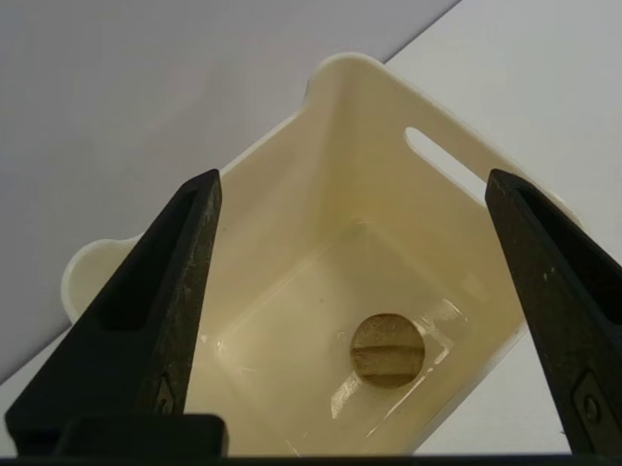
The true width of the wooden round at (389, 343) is 4 cm.
